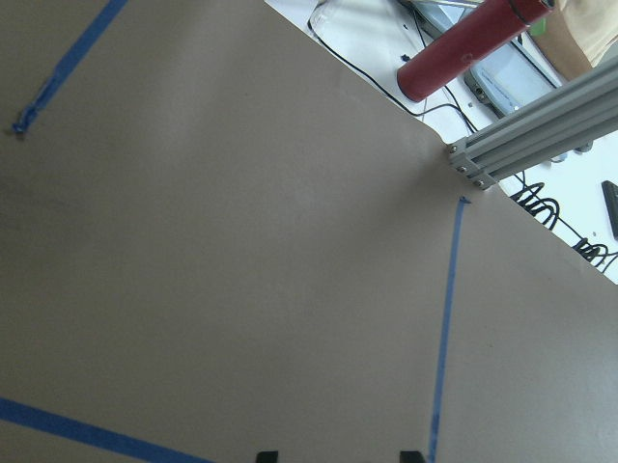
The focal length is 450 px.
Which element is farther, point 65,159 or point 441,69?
point 441,69

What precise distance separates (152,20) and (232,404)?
30.4cm

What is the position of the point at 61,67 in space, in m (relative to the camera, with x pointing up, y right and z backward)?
(0.116, -0.171, -0.309)

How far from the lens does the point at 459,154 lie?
1.709 feet

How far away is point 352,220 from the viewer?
16.63 inches

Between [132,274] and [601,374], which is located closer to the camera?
[132,274]

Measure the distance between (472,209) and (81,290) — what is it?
0.431 m

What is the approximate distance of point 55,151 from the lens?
0.291 meters

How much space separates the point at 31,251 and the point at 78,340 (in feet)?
0.198

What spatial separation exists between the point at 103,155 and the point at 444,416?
36.3 cm

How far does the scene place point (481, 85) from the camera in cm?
82.0

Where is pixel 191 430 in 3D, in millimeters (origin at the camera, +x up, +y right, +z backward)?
(-126, -75, -287)

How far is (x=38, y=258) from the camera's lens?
26.7 cm

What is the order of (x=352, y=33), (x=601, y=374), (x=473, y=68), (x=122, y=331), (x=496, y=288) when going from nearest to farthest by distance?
(x=122, y=331) < (x=496, y=288) < (x=601, y=374) < (x=352, y=33) < (x=473, y=68)

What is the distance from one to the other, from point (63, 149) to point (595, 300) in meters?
0.694

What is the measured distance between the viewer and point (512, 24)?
57.2cm

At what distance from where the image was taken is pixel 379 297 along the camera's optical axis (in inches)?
16.19

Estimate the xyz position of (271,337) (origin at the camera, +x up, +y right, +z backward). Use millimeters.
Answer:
(-78, -28, -338)

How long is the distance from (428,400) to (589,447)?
0.279 m

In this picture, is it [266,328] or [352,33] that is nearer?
[266,328]

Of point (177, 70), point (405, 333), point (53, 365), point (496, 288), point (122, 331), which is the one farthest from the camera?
point (496, 288)

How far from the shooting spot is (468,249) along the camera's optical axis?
51.2 cm

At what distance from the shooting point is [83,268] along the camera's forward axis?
27.9 centimetres
